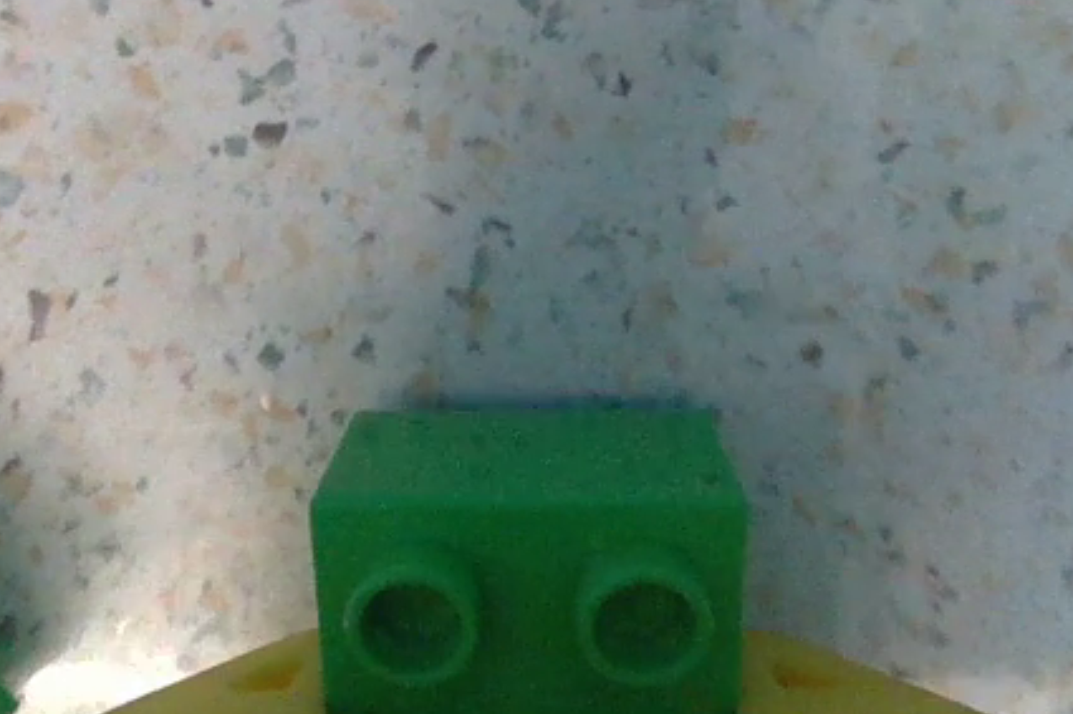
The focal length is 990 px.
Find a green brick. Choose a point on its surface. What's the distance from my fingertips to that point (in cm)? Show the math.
Where the fingertips would meet: pixel (538, 684), depth: about 9.3 cm
Green brick: pixel (533, 571), depth: about 7.3 cm
Ahead = object depth - fingertip depth = 7.3 - 9.3 = -2.0 cm
Right of the fingertips: about -0.1 cm
Down from the fingertips: about -1.6 cm
Straight-line distance = sqrt(ahead^2 + right^2 + down^2) = sqrt((-2.0)^2 + (-0.1)^2 + (-1.6)^2) = 2.6 cm
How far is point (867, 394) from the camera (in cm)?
9.0
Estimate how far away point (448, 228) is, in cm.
8.7
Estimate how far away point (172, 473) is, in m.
0.09
